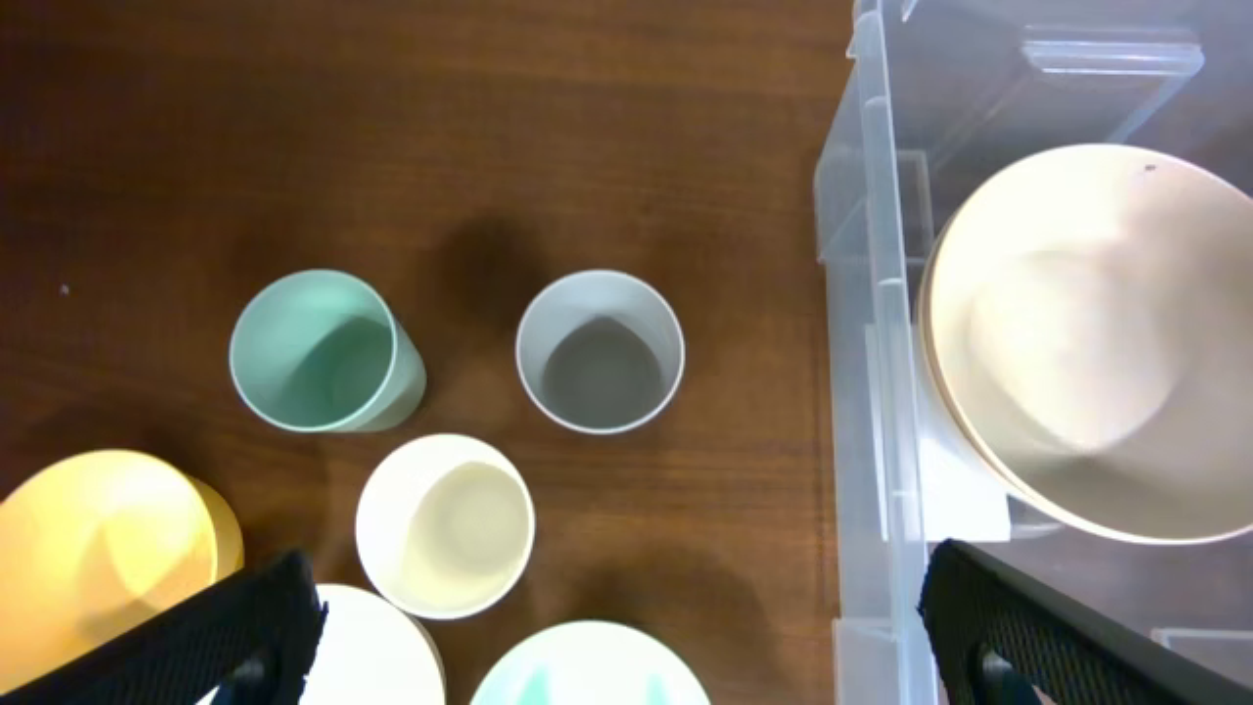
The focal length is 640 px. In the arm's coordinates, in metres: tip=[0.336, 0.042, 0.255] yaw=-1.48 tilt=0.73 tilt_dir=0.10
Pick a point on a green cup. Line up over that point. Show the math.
Green cup: at (327, 371)
Going straight down, the gripper lands at: (629, 544)
Error right in the image ≈ -0.173 m
Error up in the image ≈ 0.093 m
Image right, in the arm's axes = (cos(yaw), sin(yaw)) = (cos(-1.48), sin(-1.48)) = (0.091, -0.996)
Image up, in the arm's axes = (-sin(yaw), cos(yaw)) = (0.996, 0.091)
Move = error right * image right + error up * image up = -0.173 * (0.091, -0.996) + 0.093 * (0.996, 0.091) = (0.077, 0.181) m
Target = tip + move = (0.336, 0.042) + (0.077, 0.181) = (0.413, 0.223) m
Length of the move = sqrt(0.077^2 + 0.181^2) = 0.197 m
Already lined up (within 0.02 m)? 0.197 >= 0.02, so no
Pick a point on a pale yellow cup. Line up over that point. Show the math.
Pale yellow cup: at (120, 531)
Going straight down, the gripper lands at: (629, 544)
Error right in the image ≈ -0.281 m
Error up in the image ≈ 0.003 m
Image right, in the arm's axes = (cos(yaw), sin(yaw)) = (cos(-1.48), sin(-1.48)) = (0.091, -0.996)
Image up, in the arm's axes = (-sin(yaw), cos(yaw)) = (0.996, 0.091)
Move = error right * image right + error up * image up = -0.281 * (0.091, -0.996) + 0.003 * (0.996, 0.091) = (-0.023, 0.280) m
Target = tip + move = (0.336, 0.042) + (-0.023, 0.280) = (0.313, 0.322) m
Length of the move = sqrt((-0.023)^2 + 0.280^2) = 0.281 m
Already lined up (within 0.02 m)? 0.281 >= 0.02, so no
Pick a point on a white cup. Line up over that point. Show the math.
White cup: at (598, 351)
Going straight down, the gripper lands at: (629, 544)
Error right in the image ≈ -0.019 m
Error up in the image ≈ 0.109 m
Image right, in the arm's axes = (cos(yaw), sin(yaw)) = (cos(-1.48), sin(-1.48)) = (0.091, -0.996)
Image up, in the arm's axes = (-sin(yaw), cos(yaw)) = (0.996, 0.091)
Move = error right * image right + error up * image up = -0.019 * (0.091, -0.996) + 0.109 * (0.996, 0.091) = (0.107, 0.029) m
Target = tip + move = (0.336, 0.042) + (0.107, 0.029) = (0.443, 0.071) m
Length of the move = sqrt(0.107^2 + 0.029^2) = 0.111 m
Already lined up (within 0.02 m)? 0.111 >= 0.02, so no
